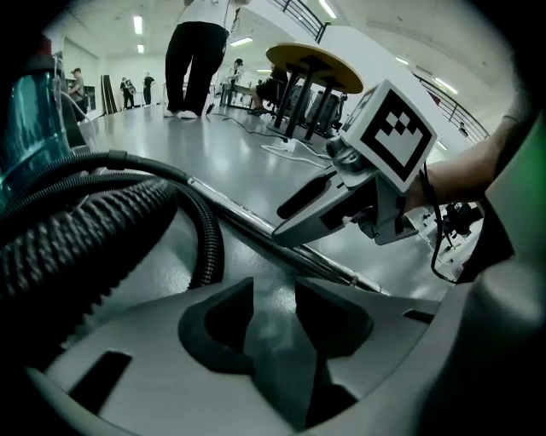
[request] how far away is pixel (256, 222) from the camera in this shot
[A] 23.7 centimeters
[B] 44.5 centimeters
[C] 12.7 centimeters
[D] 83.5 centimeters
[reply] [A]
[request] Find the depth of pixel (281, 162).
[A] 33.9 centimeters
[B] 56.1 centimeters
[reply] [B]
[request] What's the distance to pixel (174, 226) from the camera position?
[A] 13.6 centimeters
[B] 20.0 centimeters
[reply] [B]
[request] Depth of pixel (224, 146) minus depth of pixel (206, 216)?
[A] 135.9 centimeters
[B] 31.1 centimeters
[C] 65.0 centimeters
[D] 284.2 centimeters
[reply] [B]
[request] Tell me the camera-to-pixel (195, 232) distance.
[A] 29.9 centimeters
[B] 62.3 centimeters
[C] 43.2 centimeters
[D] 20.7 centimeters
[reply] [D]
